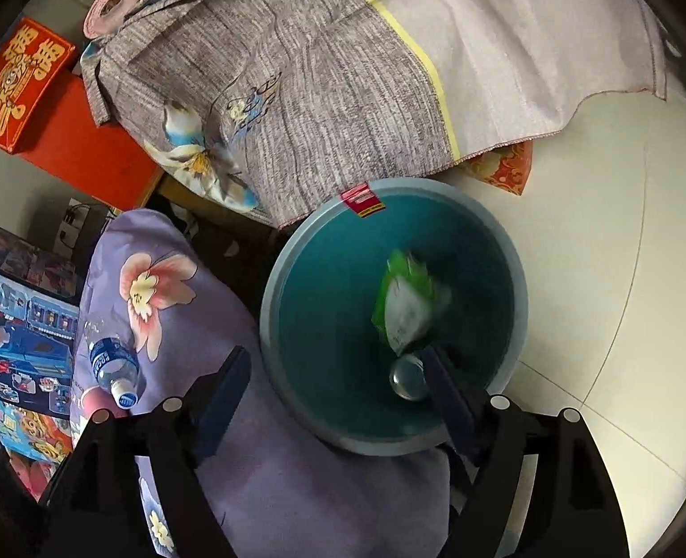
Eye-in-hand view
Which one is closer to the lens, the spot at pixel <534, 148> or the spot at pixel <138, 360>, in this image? I'd say the spot at pixel <138, 360>.
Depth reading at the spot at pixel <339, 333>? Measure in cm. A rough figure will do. Somewhere near 33 cm.
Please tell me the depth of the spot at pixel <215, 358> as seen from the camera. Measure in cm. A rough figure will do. About 20 cm from the camera.
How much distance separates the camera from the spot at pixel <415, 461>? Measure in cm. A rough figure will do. 19 cm from the camera.
